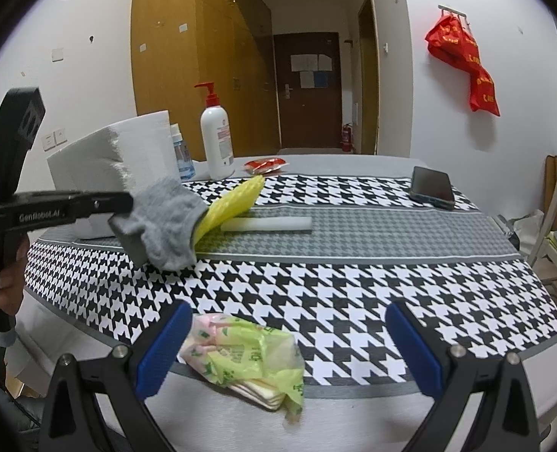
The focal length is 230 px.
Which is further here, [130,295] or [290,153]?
[290,153]

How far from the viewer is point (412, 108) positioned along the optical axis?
3.310 ft

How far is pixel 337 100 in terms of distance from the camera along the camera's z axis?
3.240 metres

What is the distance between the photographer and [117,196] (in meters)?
0.153

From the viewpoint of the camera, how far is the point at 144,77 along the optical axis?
47.72 inches

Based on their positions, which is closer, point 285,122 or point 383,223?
point 383,223

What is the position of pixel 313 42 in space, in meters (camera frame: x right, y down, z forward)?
(0.510, -2.886, 2.783)

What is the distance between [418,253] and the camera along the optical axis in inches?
8.09

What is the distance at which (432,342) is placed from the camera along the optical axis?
0.064 m

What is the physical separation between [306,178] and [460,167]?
129.1 cm

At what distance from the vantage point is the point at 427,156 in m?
1.109

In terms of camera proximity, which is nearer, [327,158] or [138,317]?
[138,317]

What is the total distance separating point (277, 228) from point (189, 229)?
4.00 inches

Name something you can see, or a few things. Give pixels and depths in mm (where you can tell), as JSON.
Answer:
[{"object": "houndstooth cloth", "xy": [325, 279], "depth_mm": 193}, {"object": "table", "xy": [363, 432]}, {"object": "dark phone", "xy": [432, 190], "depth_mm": 308}, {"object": "white foam bar", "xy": [269, 224], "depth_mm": 261}, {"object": "yellow egg-crate sponge", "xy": [234, 203], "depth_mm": 259}]

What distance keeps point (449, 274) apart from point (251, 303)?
0.603ft

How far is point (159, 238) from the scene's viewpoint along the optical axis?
184 millimetres

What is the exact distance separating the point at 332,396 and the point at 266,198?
28.3 centimetres

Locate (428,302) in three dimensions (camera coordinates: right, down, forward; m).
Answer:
(0.121, 0.062, 0.153)
